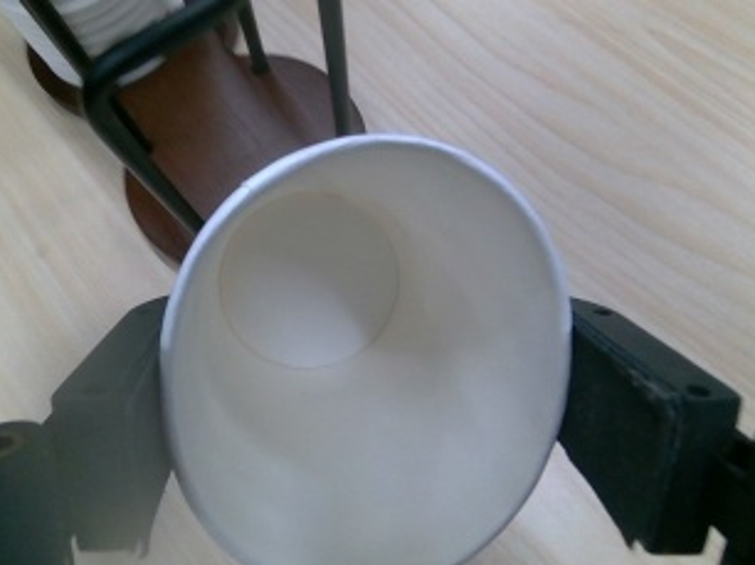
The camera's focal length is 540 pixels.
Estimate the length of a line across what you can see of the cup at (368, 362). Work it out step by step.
True size ≈ 6.3 cm
Edges: (161, 362), (568, 362)
Apparent size = 568 - 161 = 407 px
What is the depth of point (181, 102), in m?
0.242
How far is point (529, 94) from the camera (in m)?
0.234
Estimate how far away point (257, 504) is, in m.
0.089
